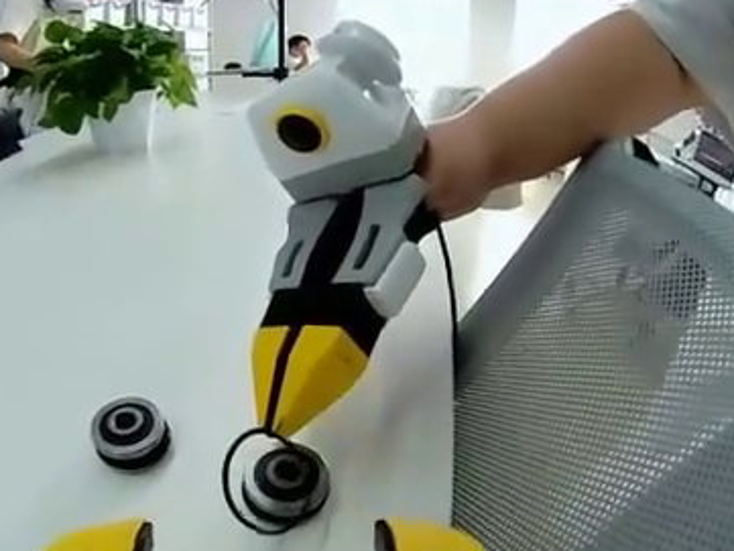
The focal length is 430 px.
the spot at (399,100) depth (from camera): 20 centimetres
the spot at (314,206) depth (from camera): 23 centimetres
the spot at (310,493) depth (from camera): 18 centimetres
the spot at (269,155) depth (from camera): 21 centimetres
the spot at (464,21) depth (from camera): 456 centimetres
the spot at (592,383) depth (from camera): 22 centimetres
